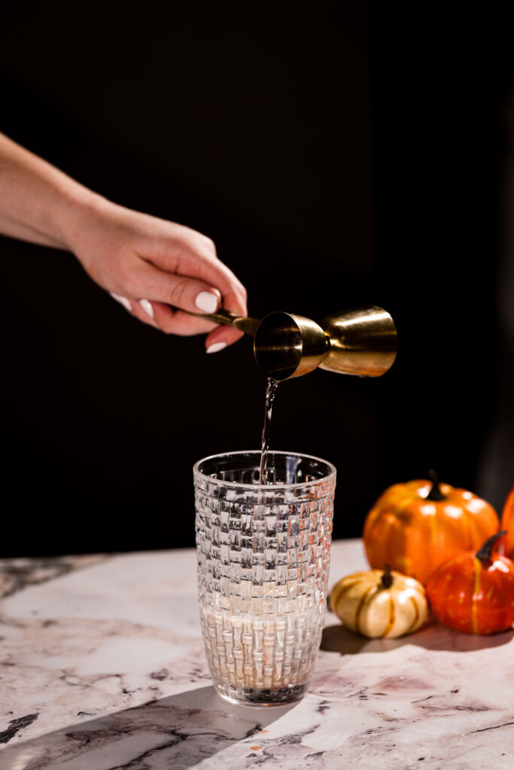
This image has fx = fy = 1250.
### I need the width of the white pumpkin at column 380, row 603. Answer in cm.
6.3 centimeters

### How wide do my fingers need to spread to hold the textured glass tumbler (cm)?
7.2 centimeters

### I'd like the distance from the camera to the gold jigger. Answer in cm.
69.6 centimeters

### Which has the larger distance to the camera, the orange pumpkin at column 424, row 526 or the textured glass tumbler?
the orange pumpkin

### Compute the real length of the textured glass tumbler. Answer in cm.
14.0 centimeters

### Along its longest axis, how long is the orange pumpkin at column 424, row 526 (cm)?
9.2 centimeters

